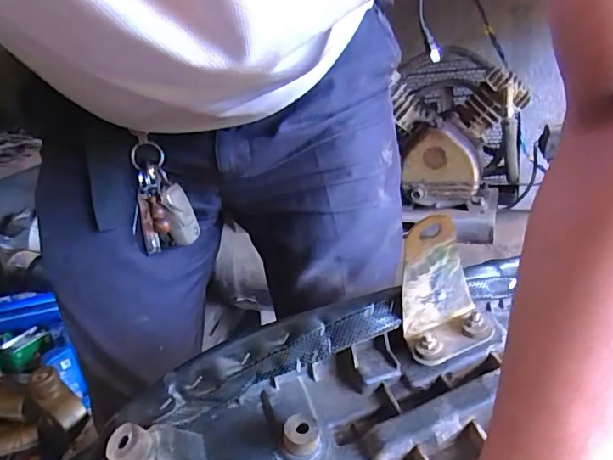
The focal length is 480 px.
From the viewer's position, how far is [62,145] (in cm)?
50.2

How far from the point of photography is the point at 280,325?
1.208ft

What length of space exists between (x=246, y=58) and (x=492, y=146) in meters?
1.08

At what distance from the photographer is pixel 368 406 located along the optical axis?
0.36 meters

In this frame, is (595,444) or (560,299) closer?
(595,444)

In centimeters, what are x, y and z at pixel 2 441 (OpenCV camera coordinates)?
(-66.4, 46.4, 105.6)

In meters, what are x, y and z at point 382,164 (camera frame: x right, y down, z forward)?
(0.081, -0.070, 0.516)

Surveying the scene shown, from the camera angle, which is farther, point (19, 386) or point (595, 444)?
point (19, 386)

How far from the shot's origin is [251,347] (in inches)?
14.21

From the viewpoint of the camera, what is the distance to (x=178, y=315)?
550mm

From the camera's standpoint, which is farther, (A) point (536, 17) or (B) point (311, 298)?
(A) point (536, 17)

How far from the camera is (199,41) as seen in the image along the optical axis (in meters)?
0.18

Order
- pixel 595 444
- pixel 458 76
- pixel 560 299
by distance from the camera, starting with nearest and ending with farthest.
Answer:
pixel 595 444
pixel 560 299
pixel 458 76

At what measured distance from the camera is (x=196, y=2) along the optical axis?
171 millimetres

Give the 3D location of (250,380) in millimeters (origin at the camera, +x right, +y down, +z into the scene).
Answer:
(-43, 114, 366)

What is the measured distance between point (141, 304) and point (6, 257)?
1.43m

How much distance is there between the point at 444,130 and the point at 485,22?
42.5cm

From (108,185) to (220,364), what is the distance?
241 millimetres

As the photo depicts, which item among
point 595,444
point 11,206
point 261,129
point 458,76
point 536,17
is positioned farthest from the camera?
point 11,206

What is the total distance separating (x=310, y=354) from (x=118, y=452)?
144 millimetres

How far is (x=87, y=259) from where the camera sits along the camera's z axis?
504mm

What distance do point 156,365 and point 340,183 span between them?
0.911 feet

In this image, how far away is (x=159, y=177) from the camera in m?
0.50
